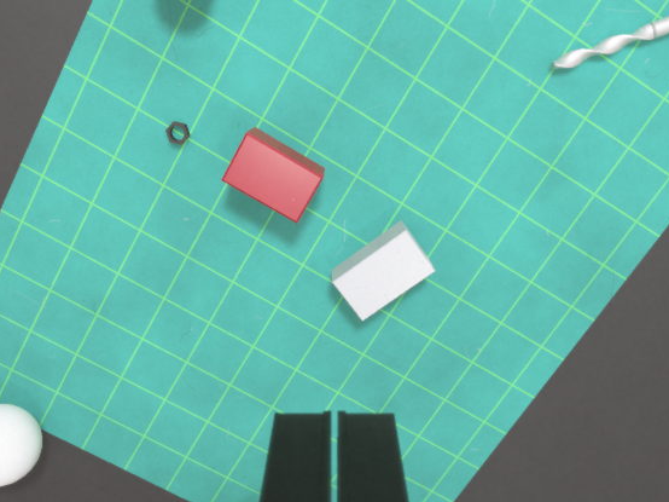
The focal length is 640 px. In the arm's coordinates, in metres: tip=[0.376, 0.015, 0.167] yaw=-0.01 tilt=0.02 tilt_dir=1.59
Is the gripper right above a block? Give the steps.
Block: at (273, 174)
Going straight down, the gripper lands at: (335, 187)
Offset right in the picture ≈ -0.027 m
Offset up in the picture ≈ 0.011 m
Picture right, in the arm's axes = (cos(yaw), sin(yaw)) = (cos(-0.01), sin(-0.01)) = (1.000, -0.010)
Picture up, in the arm's axes = (-sin(yaw), cos(yaw)) = (0.010, 1.000)
Move = offset right × picture right + offset up × picture up = -0.027 × (1.000, -0.010) + 0.011 × (0.010, 1.000) = (-0.027, 0.011) m
Target = tip + move = (0.376, 0.015) + (-0.027, 0.011) = (0.349, 0.026) m
Distance to move = √((-0.027)² + 0.011²) = 0.029 m
Lined up (within 0.02 m)? 0.029 ≥ 0.02, so no
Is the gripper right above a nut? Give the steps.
Nut: at (170, 133)
Going straight down, the gripper lands at: (335, 187)
Offset right in the picture ≈ -0.079 m
Offset up in the picture ≈ 0.025 m
Picture right, in the arm's axes = (cos(yaw), sin(yaw)) = (cos(-0.01), sin(-0.01)) = (1.000, -0.010)
Picture up, in the arm's axes = (-sin(yaw), cos(yaw)) = (0.010, 1.000)
Move = offset right × picture right + offset up × picture up = -0.079 × (1.000, -0.010) + 0.025 × (0.010, 1.000) = (-0.079, 0.026) m
Target = tip + move = (0.376, 0.015) + (-0.079, 0.026) = (0.297, 0.041) m
Distance to move = √((-0.079)² + 0.026²) = 0.083 m
Lined up (within 0.02 m)? 0.083 ≥ 0.02, so no
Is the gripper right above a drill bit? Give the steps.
Drill bit: at (649, 32)
Going straight down, the gripper lands at: (335, 187)
Offset right in the picture ≈ 0.141 m
Offset up in the picture ≈ 0.071 m
Picture right, in the arm's axes = (cos(yaw), sin(yaw)) = (cos(-0.01), sin(-0.01)) = (1.000, -0.010)
Picture up, in the arm's axes = (-sin(yaw), cos(yaw)) = (0.010, 1.000)
Move = offset right × picture right + offset up × picture up = 0.141 × (1.000, -0.010) + 0.071 × (0.010, 1.000) = (0.142, 0.070) m
Target = tip + move = (0.376, 0.015) + (0.142, 0.070) = (0.518, 0.085) m
Distance to move = √(0.142² + 0.070²) = 0.158 m
Lined up (within 0.02 m)? 0.158 ≥ 0.02, so no
